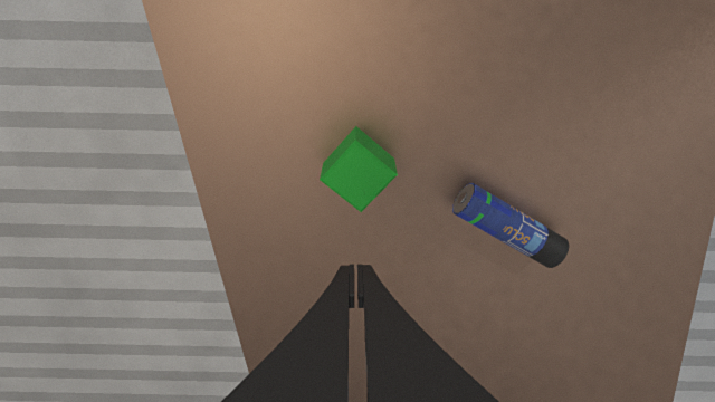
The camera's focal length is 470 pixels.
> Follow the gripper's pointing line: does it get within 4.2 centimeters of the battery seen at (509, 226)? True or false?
false
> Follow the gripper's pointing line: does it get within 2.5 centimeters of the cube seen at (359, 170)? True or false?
true
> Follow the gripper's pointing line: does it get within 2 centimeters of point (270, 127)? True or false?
false
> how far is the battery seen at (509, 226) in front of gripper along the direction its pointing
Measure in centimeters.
11.7 centimeters
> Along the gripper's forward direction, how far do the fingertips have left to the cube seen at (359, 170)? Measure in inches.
4.3 inches
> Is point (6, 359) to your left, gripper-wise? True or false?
true
